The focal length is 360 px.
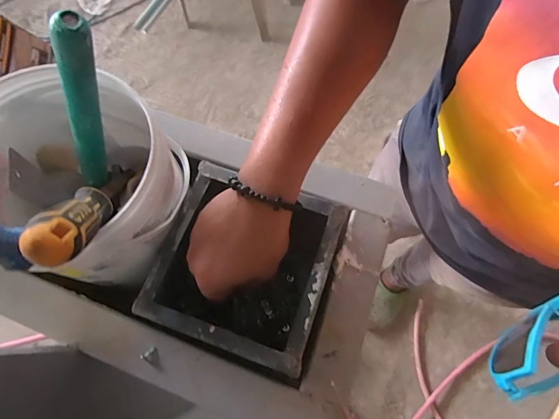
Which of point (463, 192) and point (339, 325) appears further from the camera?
point (463, 192)

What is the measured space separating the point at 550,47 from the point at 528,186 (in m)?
0.121

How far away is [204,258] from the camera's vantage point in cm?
31.6

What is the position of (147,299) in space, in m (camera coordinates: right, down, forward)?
(-0.119, 0.081, 0.331)

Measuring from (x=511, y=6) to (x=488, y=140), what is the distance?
0.119 meters

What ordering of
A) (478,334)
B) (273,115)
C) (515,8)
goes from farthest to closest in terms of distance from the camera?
(478,334) → (273,115) → (515,8)

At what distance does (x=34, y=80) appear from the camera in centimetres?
31.4

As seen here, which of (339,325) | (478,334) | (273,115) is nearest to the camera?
(273,115)

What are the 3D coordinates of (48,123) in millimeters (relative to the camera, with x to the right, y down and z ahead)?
(-227, -85, 358)

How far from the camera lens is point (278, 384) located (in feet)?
1.089

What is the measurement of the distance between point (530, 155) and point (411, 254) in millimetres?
842

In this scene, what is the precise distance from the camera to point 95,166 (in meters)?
0.324

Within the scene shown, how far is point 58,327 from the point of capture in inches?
13.83

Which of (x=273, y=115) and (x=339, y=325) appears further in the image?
(x=339, y=325)

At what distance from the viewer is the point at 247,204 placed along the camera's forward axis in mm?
308

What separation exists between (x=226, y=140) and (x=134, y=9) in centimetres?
176.9

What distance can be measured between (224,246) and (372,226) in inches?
6.44

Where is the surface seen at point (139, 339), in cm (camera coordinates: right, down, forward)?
(-13.3, 12.4, 35.1)

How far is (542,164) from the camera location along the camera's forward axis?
0.277m

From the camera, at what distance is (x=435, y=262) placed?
0.833 m

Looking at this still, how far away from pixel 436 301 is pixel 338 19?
1.193 metres

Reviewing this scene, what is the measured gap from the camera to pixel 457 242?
52.6 centimetres

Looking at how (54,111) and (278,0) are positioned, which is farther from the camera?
(278,0)
